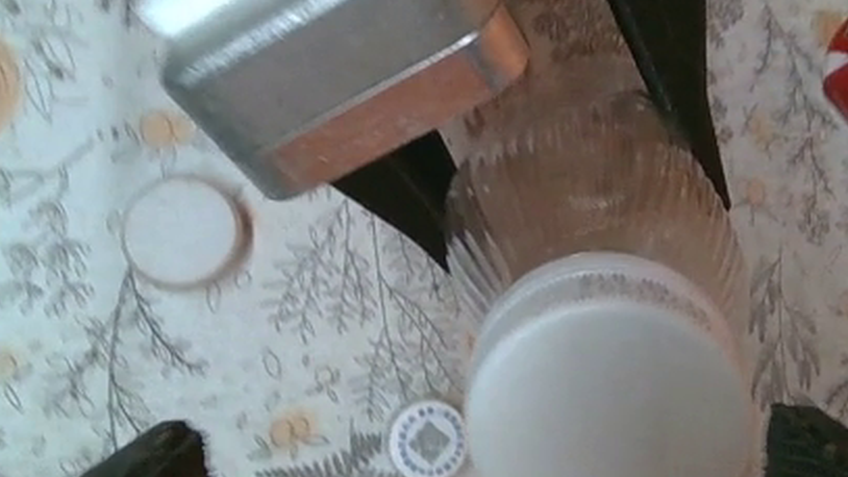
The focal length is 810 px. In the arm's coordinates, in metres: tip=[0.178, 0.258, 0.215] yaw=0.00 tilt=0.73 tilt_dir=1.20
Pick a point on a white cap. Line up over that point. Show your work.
White cap: pixel (605, 421)
Going straight down, the gripper lands at: (464, 440)
Offset right in the image: about 0.017 m
Offset up in the image: about 0.002 m
Image right, in the arm's axes = (cos(yaw), sin(yaw)) = (cos(0.00), sin(0.00)) = (1.000, 0.000)
Image up, in the arm's axes = (-sin(yaw), cos(yaw)) = (0.000, 1.000)
Move = offset right * image right + offset up * image up = 0.017 * (1.000, 0.000) + 0.002 * (0.000, 1.000) = (0.017, 0.002) m
Target = tip + move = (0.178, 0.258) + (0.017, 0.002) = (0.195, 0.260) m
Length of the move = sqrt(0.017^2 + 0.002^2) = 0.017 m
Lined up before moving (within 0.02 m)? 0.017 < 0.02, so yes
